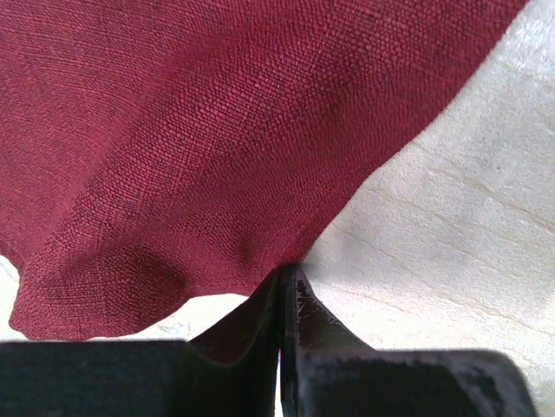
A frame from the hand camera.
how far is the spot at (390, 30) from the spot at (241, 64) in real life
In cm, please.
3.8 centimetres
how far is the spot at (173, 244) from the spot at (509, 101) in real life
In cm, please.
11.8 centimetres
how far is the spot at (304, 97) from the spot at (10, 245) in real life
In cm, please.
15.3 centimetres
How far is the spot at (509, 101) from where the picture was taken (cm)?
9.4 centimetres
